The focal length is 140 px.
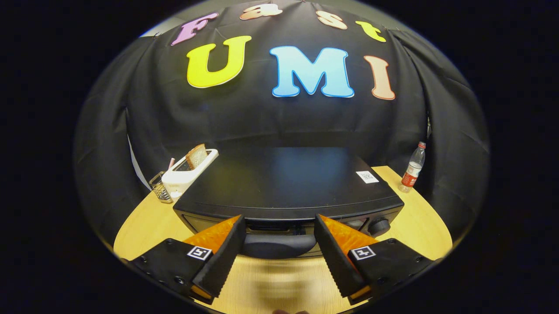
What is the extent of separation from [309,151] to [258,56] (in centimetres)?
50.1

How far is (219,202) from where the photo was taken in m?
0.155

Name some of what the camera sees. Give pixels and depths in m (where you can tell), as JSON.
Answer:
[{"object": "dark handle", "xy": [277, 245], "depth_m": 0.110}, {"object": "black toaster oven", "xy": [288, 183], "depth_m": 0.195}, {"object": "control knob", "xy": [379, 226], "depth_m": 0.138}, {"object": "red label", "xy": [409, 181]}, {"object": "metal grater", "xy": [160, 188]}, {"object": "white toaster", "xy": [188, 172], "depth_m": 0.271}]

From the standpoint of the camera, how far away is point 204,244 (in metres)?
0.068

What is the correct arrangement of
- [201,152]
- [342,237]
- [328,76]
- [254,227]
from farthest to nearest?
[328,76], [201,152], [254,227], [342,237]

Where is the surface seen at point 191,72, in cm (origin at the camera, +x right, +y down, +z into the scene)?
(-40.6, -43.6, 38.9)

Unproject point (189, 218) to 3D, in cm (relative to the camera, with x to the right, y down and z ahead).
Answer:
(-12.7, 9.3, 14.0)

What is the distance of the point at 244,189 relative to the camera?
183 millimetres

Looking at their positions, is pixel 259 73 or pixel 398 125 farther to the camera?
pixel 398 125

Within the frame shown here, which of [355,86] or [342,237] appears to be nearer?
[342,237]

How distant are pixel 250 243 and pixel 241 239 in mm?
11

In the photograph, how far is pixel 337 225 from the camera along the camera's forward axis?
0.105 m

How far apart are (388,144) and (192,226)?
87.5 cm

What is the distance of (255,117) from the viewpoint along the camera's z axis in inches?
20.60

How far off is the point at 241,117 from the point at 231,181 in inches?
15.64

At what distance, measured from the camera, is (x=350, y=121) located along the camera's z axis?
55.2cm

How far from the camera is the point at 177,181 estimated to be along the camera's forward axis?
246 mm

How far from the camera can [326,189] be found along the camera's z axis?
17.8 centimetres
